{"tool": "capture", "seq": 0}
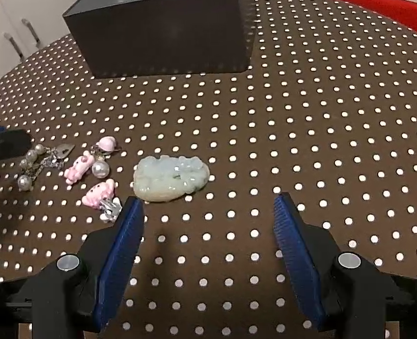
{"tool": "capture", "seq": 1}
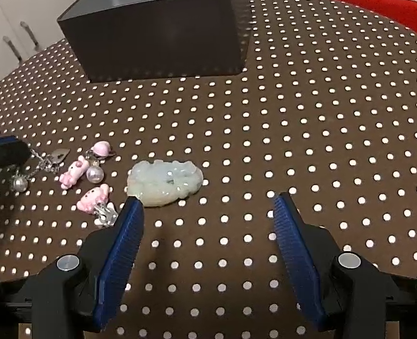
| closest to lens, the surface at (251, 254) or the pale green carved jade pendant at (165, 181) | the surface at (251, 254) |
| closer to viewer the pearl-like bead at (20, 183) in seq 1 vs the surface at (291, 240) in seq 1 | the surface at (291, 240) in seq 1 |
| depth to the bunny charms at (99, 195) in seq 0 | 6.8 inches |
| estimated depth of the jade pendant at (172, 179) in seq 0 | 6.5 inches |
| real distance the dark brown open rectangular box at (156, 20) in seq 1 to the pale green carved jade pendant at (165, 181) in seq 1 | 4.3 inches |
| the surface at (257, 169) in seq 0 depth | 6.6 inches |
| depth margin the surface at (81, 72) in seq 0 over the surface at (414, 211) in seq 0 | 5.4 inches |
